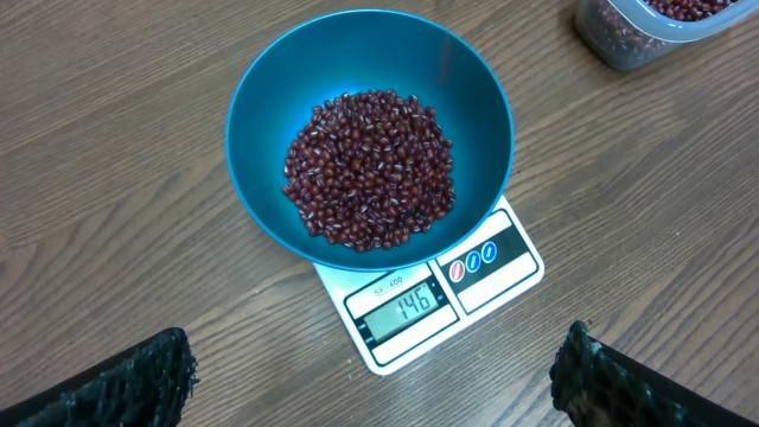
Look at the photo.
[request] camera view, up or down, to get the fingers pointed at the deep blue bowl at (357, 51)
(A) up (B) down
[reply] A
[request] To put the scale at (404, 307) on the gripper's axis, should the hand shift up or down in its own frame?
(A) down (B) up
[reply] A
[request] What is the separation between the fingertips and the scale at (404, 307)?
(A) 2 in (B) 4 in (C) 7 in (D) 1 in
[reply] C
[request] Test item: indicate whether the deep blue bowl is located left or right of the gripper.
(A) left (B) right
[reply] A
